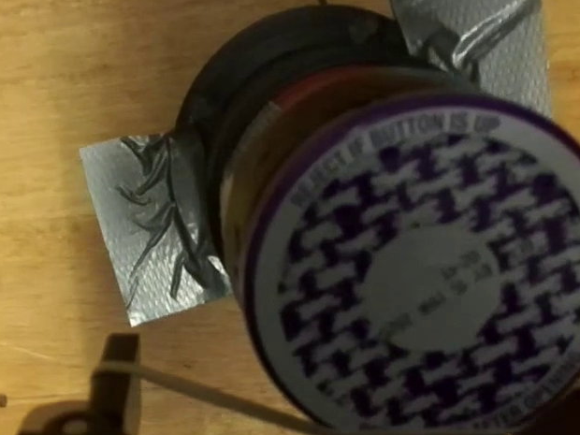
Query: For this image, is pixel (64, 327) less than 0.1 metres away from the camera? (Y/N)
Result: N.
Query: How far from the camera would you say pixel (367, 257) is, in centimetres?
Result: Roughly 11.6 centimetres.
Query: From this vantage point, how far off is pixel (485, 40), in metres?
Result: Roughly 0.244 metres.
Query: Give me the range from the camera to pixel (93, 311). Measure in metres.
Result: Roughly 0.256 metres.
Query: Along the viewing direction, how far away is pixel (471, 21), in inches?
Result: Roughly 9.5 inches.
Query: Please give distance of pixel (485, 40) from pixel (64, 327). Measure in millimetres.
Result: Roughly 183 millimetres.
